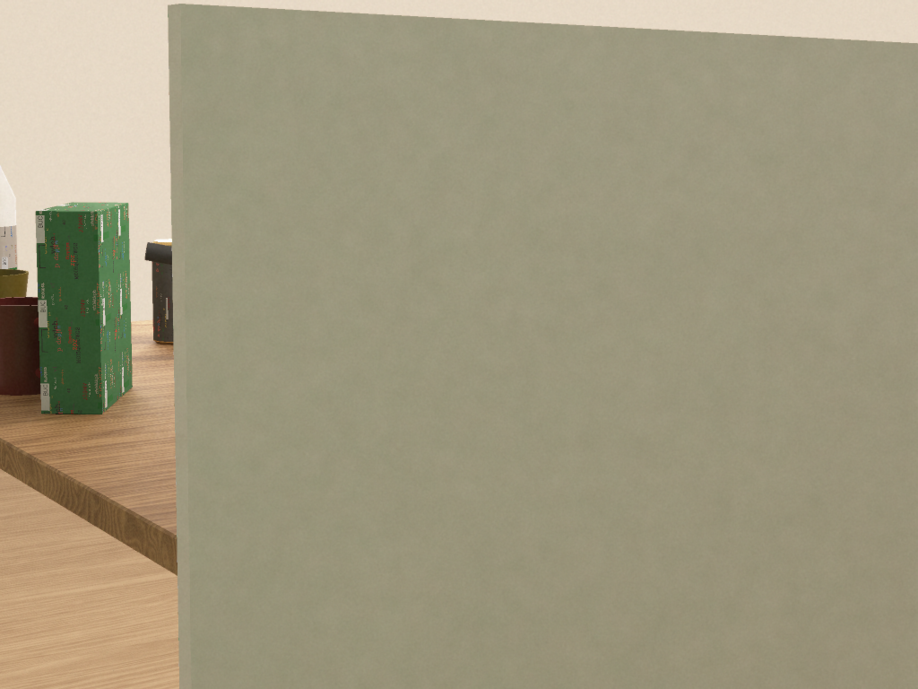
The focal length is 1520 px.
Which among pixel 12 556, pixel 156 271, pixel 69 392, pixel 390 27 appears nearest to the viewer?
pixel 390 27

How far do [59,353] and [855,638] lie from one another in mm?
826

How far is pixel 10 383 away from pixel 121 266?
0.172 metres

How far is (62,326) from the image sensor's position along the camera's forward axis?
4.952 ft

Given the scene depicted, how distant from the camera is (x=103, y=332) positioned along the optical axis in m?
1.526

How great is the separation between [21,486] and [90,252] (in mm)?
3097

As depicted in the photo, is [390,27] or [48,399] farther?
[48,399]

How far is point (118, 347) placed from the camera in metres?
1.600

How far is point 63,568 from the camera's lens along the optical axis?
363.5cm

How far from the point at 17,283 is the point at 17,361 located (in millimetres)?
287

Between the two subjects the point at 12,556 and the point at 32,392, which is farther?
the point at 12,556

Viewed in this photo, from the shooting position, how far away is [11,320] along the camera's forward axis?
5.278 feet

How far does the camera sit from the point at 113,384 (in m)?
1.574

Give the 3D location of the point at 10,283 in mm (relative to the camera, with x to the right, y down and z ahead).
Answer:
(-550, -74, 1868)

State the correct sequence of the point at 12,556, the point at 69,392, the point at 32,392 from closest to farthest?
the point at 69,392 → the point at 32,392 → the point at 12,556

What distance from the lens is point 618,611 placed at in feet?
4.211

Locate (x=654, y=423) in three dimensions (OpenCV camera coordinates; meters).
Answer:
(0.164, 0.067, 1.280)

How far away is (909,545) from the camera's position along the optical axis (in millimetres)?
1493

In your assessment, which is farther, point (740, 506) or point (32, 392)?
point (32, 392)

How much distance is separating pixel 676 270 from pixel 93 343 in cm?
59.8

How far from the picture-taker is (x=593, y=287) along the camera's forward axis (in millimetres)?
1223

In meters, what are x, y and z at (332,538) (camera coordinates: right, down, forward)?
(-0.093, 0.142, 1.112)

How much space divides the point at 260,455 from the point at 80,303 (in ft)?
1.672
